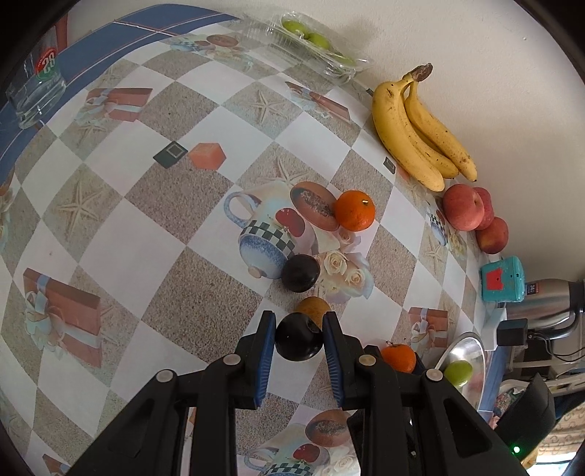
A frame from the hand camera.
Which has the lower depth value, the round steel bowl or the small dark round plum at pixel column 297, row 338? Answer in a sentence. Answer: In this photo, of the round steel bowl and the small dark round plum at pixel column 297, row 338, the one closer to the camera is the small dark round plum.
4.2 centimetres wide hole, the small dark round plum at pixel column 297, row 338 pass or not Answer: Yep.
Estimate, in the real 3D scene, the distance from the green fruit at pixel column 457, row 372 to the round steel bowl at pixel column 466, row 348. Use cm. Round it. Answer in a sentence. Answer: The green fruit at pixel column 457, row 372 and the round steel bowl at pixel column 466, row 348 sit about 5 centimetres from each other.
